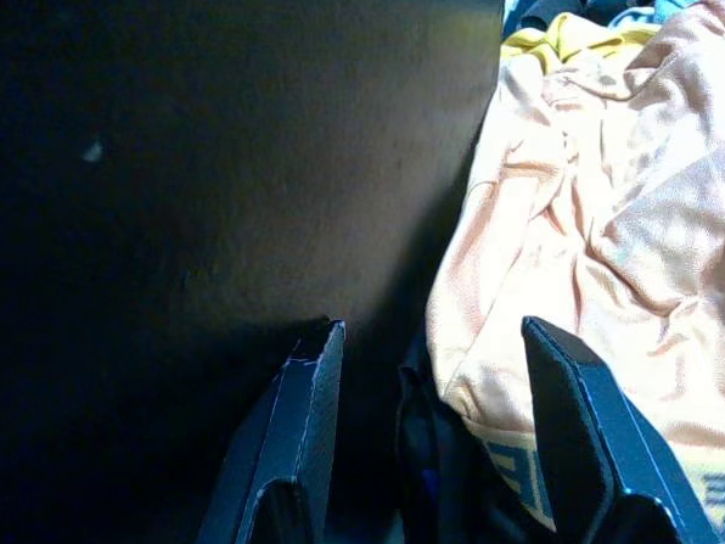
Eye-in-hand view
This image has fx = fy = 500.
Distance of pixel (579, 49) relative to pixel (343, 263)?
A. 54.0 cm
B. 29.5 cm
B. 29.5 cm
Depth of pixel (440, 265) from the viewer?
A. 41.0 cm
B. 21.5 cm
B. 21.5 cm
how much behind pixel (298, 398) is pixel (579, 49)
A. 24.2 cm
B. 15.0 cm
A. 24.2 cm
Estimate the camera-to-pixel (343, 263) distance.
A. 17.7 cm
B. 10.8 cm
B. 10.8 cm
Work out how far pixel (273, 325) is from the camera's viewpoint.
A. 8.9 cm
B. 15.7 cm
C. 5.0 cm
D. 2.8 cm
A. 8.9 cm
